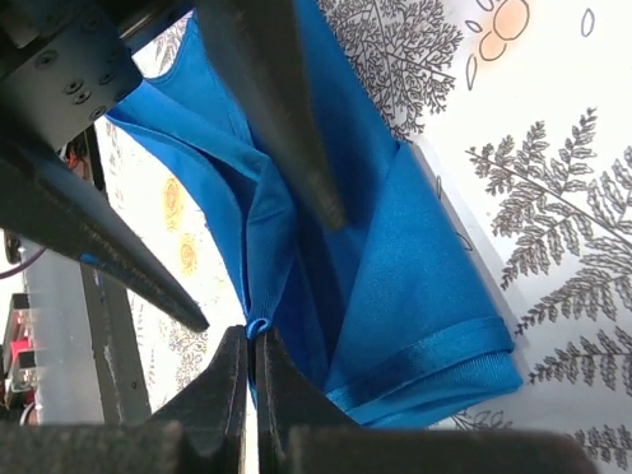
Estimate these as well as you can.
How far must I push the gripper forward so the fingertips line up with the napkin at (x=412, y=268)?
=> 1.1cm
